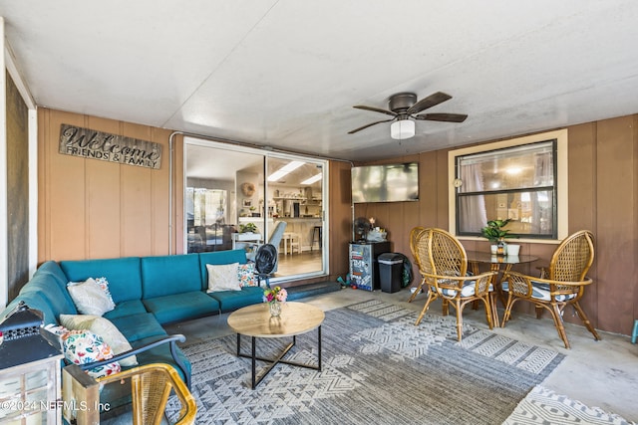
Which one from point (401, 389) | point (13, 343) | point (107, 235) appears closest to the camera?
point (13, 343)

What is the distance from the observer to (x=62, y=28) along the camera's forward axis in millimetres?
1811

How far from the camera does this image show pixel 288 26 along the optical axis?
1802 millimetres

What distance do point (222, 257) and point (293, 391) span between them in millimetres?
2169

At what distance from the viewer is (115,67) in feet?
7.48

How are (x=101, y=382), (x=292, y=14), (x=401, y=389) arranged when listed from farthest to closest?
(x=401, y=389)
(x=292, y=14)
(x=101, y=382)

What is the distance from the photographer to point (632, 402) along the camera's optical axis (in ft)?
6.87

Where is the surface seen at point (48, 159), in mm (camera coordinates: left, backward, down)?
(2818, -3102, -550)

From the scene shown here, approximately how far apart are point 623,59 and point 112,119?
4.83 meters

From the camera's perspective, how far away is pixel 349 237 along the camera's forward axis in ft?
20.6

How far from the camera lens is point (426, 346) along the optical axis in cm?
299

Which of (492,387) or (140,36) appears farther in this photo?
(492,387)

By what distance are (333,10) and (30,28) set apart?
6.01ft

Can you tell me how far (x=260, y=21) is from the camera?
1.76m

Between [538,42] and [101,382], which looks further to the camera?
[538,42]

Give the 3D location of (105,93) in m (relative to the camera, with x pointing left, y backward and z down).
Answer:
(1.98, -2.75, -1.11)

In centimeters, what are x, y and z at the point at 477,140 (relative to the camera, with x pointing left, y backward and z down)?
(-241, -454, -109)

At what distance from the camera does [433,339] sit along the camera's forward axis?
3.15m

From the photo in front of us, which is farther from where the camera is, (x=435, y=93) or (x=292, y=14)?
(x=435, y=93)

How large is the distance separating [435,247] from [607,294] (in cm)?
209

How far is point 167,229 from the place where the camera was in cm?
391

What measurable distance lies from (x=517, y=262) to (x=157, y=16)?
13.3 ft

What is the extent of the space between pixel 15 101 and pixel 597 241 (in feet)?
19.4
